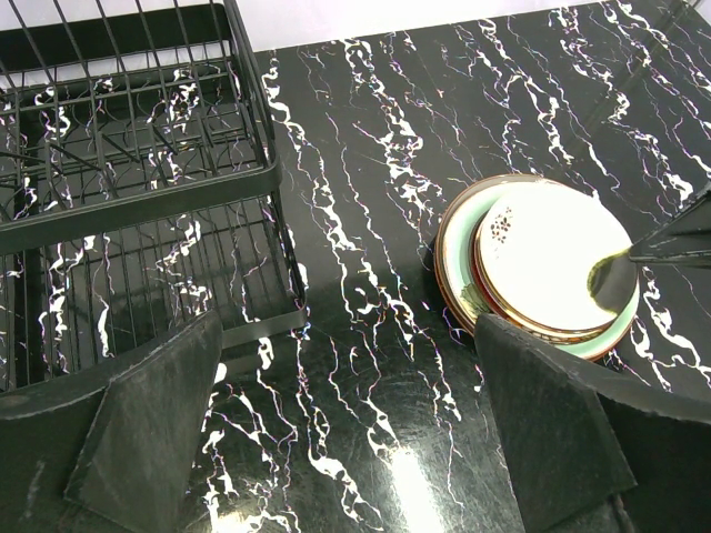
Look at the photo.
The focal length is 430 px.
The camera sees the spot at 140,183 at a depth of 49 centimetres.
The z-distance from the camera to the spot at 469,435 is 40 centimetres.
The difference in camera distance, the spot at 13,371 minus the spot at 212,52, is -17 centimetres.
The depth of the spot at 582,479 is 8 centimetres.
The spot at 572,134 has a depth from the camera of 57 centimetres.
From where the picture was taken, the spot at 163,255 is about 45 centimetres away.
